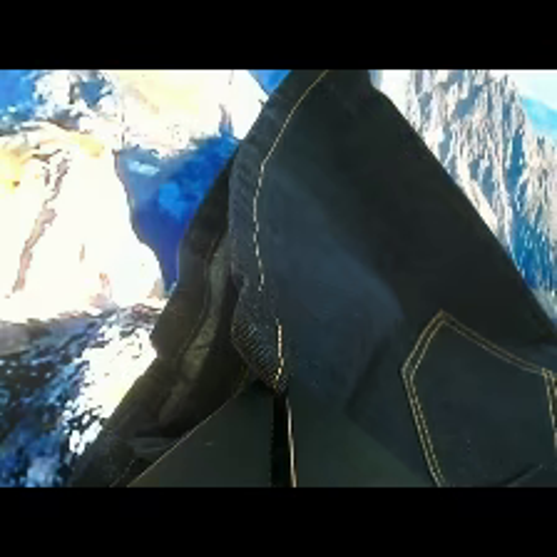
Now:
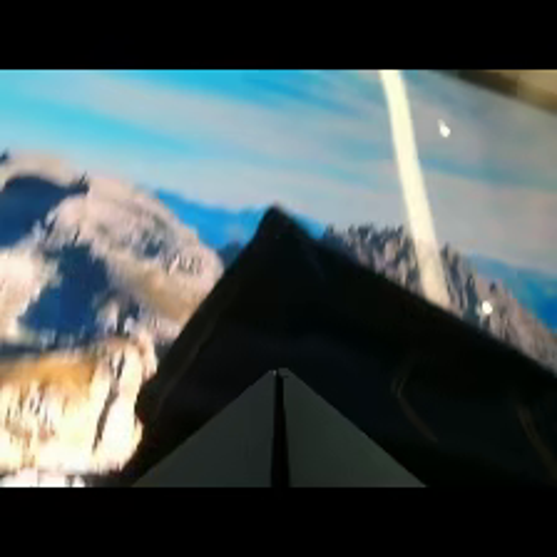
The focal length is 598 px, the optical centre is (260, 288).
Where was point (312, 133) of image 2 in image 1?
out of view
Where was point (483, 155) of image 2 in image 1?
out of view
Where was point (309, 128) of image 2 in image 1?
out of view
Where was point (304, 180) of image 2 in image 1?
out of view
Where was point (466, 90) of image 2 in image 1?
out of view
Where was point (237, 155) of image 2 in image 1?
out of view
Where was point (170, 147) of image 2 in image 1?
out of view
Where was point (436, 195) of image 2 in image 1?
out of view
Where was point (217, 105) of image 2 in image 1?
out of view
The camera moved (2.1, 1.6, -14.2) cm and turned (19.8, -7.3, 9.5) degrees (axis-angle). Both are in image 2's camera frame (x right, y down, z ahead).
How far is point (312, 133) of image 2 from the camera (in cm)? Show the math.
In image 1: out of view, so can't triangulate
Estimated depth ≈ 59.2 cm
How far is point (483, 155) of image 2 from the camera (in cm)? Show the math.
In image 1: out of view, so can't triangulate
Estimated depth ≈ 69.3 cm
